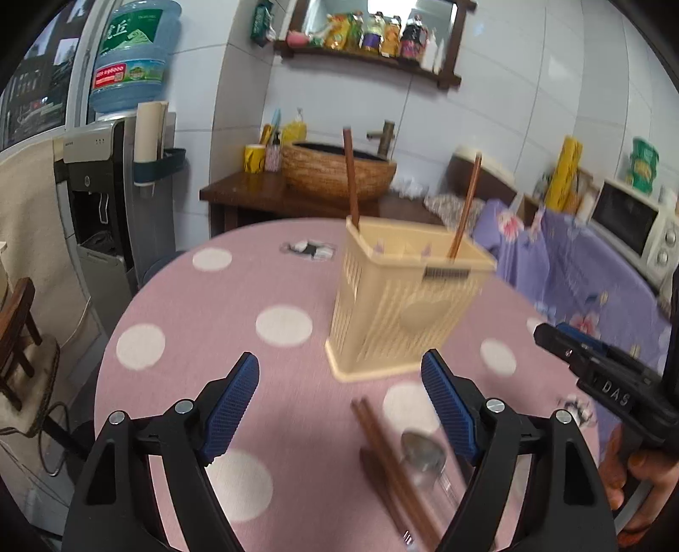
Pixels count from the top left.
Looking through the camera, the spoon at (424,454) is about 19.7 centimetres away.
Looking through the camera, the surface at (490,190) is about 79.4 centimetres away.
The picture puts the holder at (403,306) at a depth of 21.5 centimetres.
Straight-line distance, the spoon at (424,454) to the holder at (403,306): 14.5 centimetres.
From where the picture was taken, the surface at (226,298) is about 33.5 centimetres away.
